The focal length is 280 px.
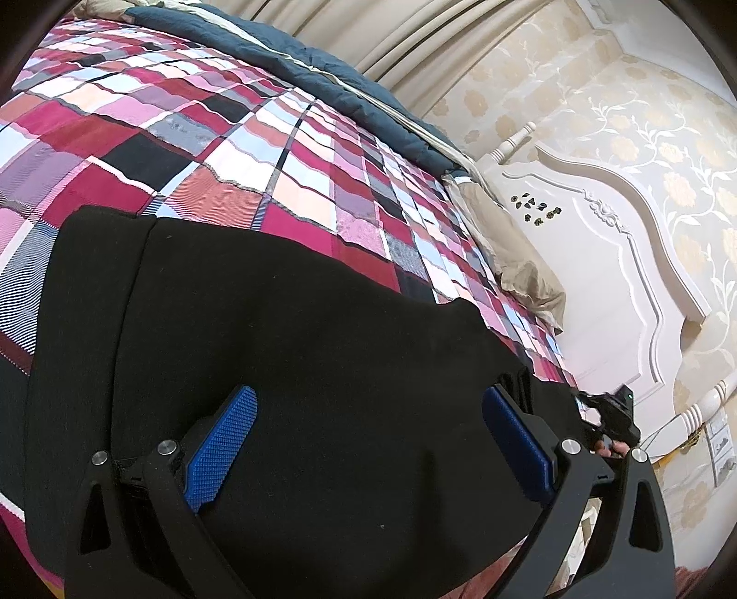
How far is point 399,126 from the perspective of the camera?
0.748m

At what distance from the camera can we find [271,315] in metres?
0.119

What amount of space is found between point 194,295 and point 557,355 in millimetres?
841

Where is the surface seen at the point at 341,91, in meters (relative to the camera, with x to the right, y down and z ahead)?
(-0.076, -0.606, 0.618)

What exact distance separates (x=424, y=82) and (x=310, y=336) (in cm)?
167.5

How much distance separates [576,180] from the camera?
34.00 inches

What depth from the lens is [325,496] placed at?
9.8cm

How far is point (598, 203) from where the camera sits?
0.761 meters

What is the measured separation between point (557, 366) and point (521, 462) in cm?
67.9

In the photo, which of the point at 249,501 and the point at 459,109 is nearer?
the point at 249,501

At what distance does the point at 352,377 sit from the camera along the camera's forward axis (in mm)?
138

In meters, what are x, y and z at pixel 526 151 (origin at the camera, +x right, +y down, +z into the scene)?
(0.864, -0.859, 1.196)

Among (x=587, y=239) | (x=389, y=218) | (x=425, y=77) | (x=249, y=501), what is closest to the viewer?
(x=249, y=501)

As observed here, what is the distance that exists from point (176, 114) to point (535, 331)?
784 millimetres

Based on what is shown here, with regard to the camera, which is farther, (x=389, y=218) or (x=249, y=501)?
(x=389, y=218)

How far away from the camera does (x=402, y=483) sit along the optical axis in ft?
0.394

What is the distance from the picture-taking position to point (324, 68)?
0.590 metres

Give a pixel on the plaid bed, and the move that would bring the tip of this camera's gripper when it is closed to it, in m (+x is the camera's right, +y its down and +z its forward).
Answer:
(240, 138), offset (-0.131, -0.208, 0.100)
